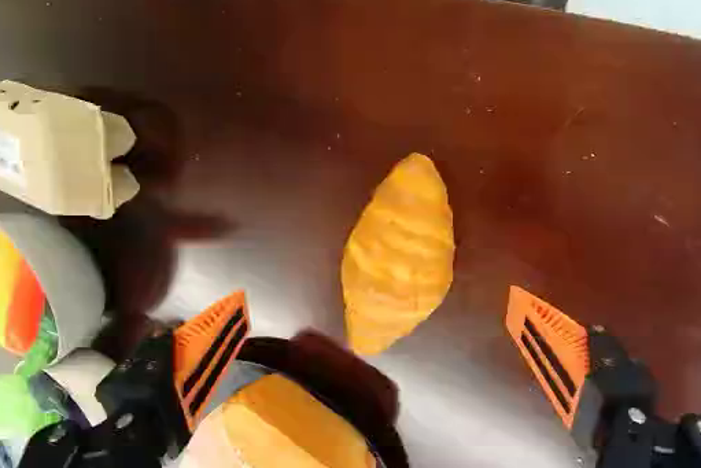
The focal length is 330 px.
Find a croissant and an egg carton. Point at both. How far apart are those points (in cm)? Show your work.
Croissant: pixel (399, 253), depth ~ 18.6 cm
Egg carton: pixel (51, 150), depth ~ 24.0 cm
Offset across the image ~ 26.5 cm
Depth offset = 24.0 - 18.6 = 5.4 cm
Straight-line distance = sqrt(offset across the image**2 + depth offset**2) = sqrt(26.5**2 + 5.4**2) = 27.0 cm
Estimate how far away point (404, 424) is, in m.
0.275
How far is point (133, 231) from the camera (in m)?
0.329
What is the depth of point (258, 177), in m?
0.257
